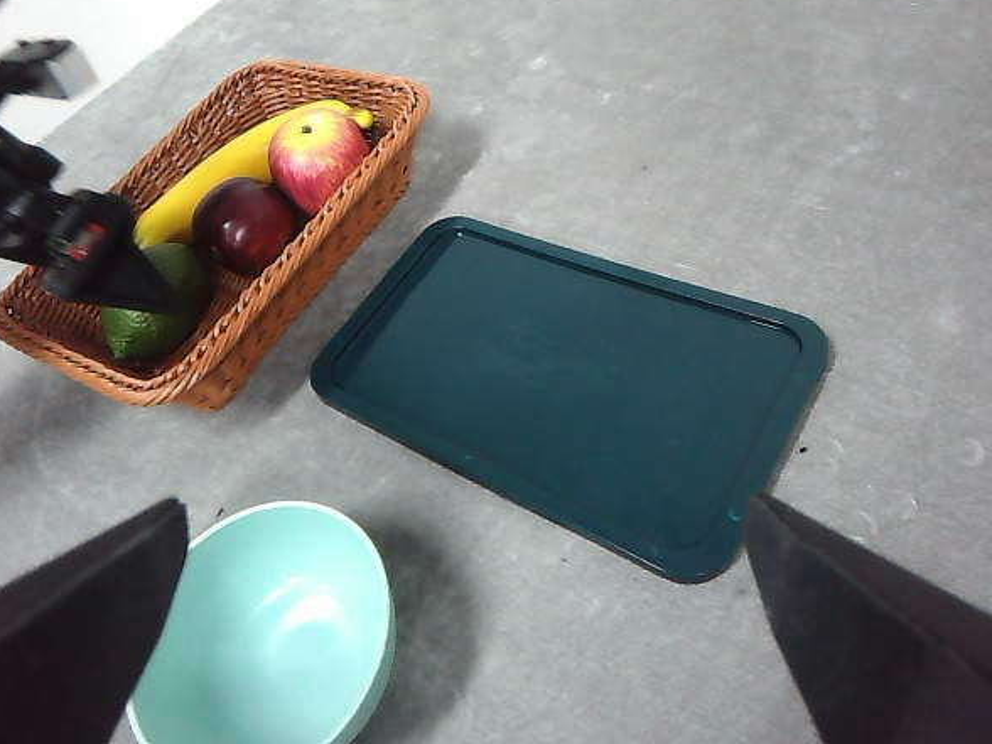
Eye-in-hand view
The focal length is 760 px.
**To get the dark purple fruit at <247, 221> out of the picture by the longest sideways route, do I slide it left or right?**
right

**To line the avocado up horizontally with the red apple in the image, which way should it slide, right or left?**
right

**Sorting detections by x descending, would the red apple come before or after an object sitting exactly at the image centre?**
after

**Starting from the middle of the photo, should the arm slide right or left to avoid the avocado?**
right

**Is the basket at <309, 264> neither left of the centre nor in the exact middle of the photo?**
no

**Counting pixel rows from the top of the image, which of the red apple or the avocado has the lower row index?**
the red apple

